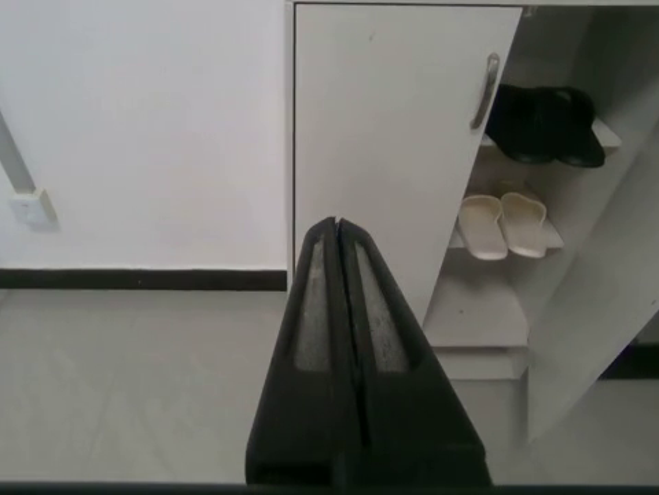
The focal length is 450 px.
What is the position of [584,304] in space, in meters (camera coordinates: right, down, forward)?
(0.422, 0.095, 0.776)

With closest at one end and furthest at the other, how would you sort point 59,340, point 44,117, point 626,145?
point 626,145, point 44,117, point 59,340

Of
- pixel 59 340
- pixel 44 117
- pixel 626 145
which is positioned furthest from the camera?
pixel 59 340

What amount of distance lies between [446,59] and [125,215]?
742 millimetres

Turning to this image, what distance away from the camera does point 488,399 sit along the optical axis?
97.3cm

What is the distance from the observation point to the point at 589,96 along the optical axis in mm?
749

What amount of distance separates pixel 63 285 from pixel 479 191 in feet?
3.238

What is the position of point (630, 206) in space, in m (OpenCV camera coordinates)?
(0.428, -0.058, 0.669)

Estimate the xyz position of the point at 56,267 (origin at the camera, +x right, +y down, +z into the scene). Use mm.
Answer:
(-661, 48, 1047)

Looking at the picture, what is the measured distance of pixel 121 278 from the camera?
1.074m

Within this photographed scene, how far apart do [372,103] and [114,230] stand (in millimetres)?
714

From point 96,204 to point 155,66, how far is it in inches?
13.58

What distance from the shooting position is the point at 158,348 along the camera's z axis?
991 millimetres

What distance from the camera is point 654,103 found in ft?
2.000

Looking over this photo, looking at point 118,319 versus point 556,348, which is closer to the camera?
point 556,348

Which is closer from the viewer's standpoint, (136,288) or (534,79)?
(534,79)

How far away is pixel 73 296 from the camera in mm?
1076

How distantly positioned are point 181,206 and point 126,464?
0.515 m

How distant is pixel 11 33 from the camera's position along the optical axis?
69.7cm

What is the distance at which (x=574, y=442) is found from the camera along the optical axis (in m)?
0.923

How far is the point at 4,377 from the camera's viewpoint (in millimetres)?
923

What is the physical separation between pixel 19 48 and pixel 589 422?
1.280 meters

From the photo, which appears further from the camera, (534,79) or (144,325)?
(144,325)
